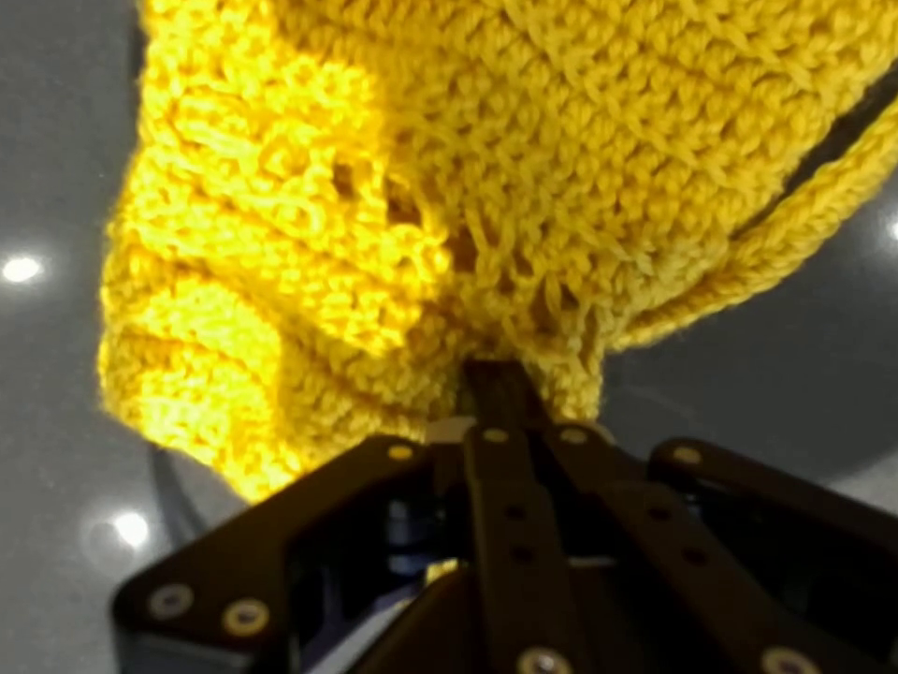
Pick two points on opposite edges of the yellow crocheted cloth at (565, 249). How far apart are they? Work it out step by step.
Physical size ≈ 17.1 cm
Endpoints: (111, 249), (815, 249)
Apparent size = 815 - 111 = 704 px
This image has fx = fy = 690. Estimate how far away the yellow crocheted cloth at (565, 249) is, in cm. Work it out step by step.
Depth = focal length × physical size / apparent size = 690 × 17.1 / 704 = 16.8 cm
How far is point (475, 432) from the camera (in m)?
0.13
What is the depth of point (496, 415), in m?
0.14
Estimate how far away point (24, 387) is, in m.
0.23
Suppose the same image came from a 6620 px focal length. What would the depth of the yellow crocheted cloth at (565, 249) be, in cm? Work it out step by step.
Depth = focal length × physical size / apparent size = 6620 × 17.1 / 704 = 160.8 cm
